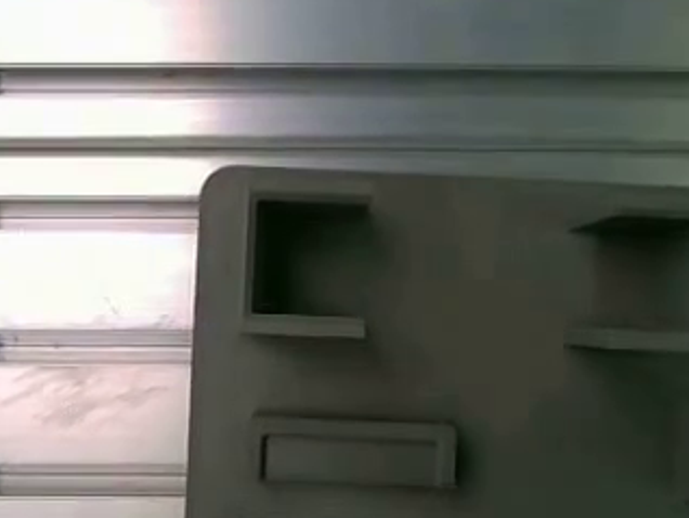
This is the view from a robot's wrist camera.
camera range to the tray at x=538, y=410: 9.9 inches
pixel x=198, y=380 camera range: 9.8 inches
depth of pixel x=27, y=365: 9.9 inches
